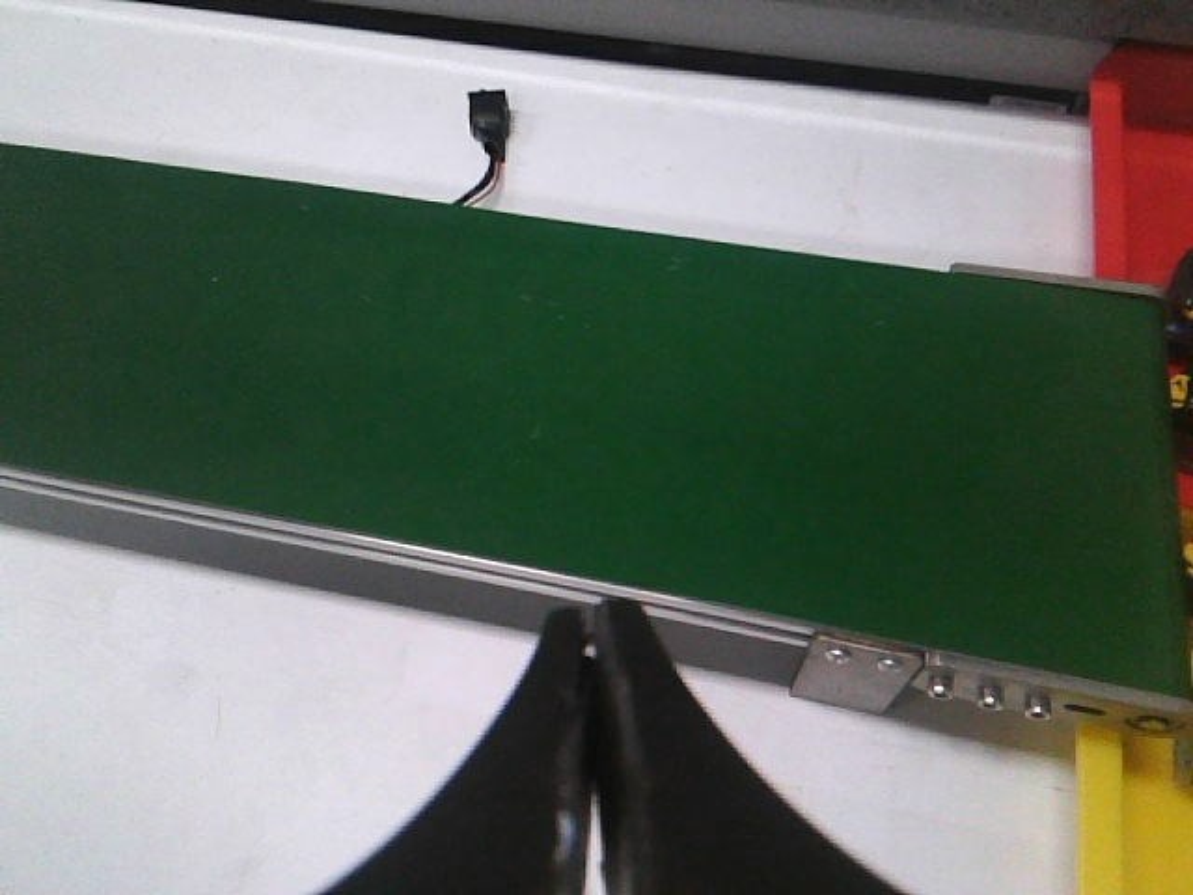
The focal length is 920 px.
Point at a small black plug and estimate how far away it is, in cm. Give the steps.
Location: (487, 103)
Edges: (488, 91), (492, 157)
Size in pixels = √((492 − 488)² + (157 − 91)²) = 66 px
Physical size ≈ 3.7 cm
Depth = focal length × physical size ÷ size in pixels = 920 × 3.7 ÷ 66 = 51.6 cm
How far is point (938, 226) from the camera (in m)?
0.445
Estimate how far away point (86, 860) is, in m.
0.328
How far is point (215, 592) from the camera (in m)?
0.376
